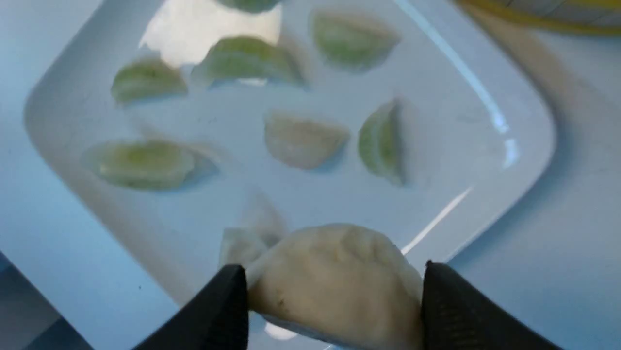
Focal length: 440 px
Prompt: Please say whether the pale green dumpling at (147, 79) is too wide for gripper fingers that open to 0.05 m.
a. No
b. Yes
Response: a

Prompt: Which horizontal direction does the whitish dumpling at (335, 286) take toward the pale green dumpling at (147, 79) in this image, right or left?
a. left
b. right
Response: a

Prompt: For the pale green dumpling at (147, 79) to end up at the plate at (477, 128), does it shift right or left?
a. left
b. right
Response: b

